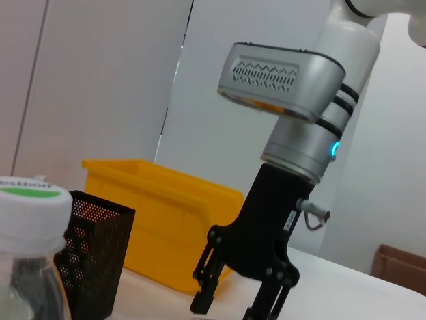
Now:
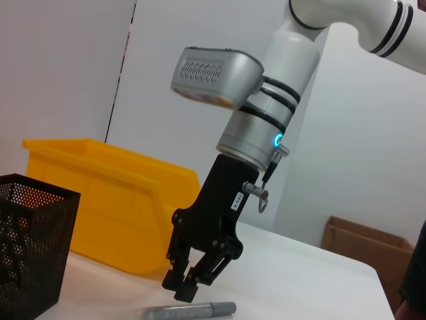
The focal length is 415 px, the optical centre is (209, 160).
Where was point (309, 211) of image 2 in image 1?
[358, 238]
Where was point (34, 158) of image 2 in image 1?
[92, 177]
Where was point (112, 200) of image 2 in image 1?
[163, 217]
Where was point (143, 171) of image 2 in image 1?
[191, 192]
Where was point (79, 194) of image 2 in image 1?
[134, 211]
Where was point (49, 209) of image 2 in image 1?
[107, 224]
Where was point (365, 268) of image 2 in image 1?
[418, 297]
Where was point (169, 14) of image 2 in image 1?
[218, 41]
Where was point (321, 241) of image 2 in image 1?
[372, 270]
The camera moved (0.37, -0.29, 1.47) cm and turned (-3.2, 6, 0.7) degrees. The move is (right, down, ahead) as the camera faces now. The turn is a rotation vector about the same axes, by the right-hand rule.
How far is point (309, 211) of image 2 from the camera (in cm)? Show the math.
Match in image 1: (358, 238)
Lens distortion: small
With the camera's turn undone = (358, 238) rotated by (3.2, -6, -0.7) degrees = (310, 211)
Disparity in x = 310 − 309 = 1 px, too small to triangulate
Depth by eye ≈ 271.5 cm
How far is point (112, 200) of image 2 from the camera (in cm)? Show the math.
Match in image 1: (163, 217)
Lens distortion: small
With the camera's turn undone = (163, 217) rotated by (3.2, -6, -0.7) degrees = (119, 195)
Disparity in x = 119 − 112 = 7 px, too small to triangulate
Depth by eye ≈ 48.7 cm
